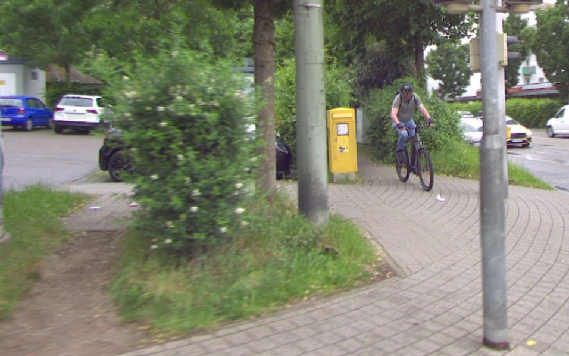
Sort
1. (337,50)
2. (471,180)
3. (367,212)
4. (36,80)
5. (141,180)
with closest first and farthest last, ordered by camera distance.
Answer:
1. (141,180)
2. (367,212)
3. (471,180)
4. (337,50)
5. (36,80)

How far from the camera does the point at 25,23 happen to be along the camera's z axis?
1147 inches

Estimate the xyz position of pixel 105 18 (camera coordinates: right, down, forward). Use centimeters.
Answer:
(-816, -708, 2797)

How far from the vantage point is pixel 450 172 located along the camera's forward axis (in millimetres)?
12875

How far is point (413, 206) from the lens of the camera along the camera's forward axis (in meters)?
8.49

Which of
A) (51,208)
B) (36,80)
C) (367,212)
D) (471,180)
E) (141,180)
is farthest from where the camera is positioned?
(36,80)

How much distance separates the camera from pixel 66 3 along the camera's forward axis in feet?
101

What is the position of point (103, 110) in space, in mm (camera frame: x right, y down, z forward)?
(-1265, -472, 4376)

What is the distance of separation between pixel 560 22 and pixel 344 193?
37071 millimetres

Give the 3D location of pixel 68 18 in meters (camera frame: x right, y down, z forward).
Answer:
(-10.05, -7.29, 28.90)

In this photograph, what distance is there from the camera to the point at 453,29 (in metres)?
15.3

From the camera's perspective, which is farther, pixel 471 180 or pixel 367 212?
pixel 471 180

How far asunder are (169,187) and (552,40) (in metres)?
43.0

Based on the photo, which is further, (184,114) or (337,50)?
(337,50)

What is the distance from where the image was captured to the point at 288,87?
14.6 metres

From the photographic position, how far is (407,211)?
7.96 meters

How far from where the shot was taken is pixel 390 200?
8979 mm

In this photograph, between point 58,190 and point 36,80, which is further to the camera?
point 36,80

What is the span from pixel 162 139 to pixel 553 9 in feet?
143

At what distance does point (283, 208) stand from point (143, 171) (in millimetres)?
2756

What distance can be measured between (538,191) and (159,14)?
2163 cm

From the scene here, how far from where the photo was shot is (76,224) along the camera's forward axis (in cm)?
706

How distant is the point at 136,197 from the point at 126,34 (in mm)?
24991
